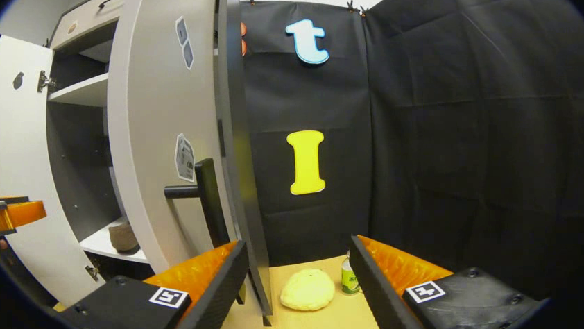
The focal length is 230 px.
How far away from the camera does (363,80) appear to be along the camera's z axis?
3.626ft

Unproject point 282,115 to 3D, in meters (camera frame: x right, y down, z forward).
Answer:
(-0.044, -0.261, 1.025)

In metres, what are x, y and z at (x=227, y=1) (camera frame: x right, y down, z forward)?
(-0.124, -0.341, 0.297)

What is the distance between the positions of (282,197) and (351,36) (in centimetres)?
108.9

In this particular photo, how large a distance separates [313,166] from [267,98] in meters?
0.442

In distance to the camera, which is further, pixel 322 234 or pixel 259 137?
pixel 322 234

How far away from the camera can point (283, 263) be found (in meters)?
1.157

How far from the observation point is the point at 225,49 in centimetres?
31.7

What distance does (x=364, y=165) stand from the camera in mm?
1186

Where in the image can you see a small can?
(350, 277)

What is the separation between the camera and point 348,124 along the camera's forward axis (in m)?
1.122

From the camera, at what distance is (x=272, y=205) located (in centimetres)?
108.2

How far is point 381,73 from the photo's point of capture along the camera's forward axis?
1.029m

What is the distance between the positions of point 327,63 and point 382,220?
102.9cm

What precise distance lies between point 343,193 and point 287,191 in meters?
0.316

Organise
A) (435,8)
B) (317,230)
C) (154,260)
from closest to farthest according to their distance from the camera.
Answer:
(154,260) → (435,8) → (317,230)

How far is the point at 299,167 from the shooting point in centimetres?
109.0

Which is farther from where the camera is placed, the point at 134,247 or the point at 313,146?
the point at 313,146
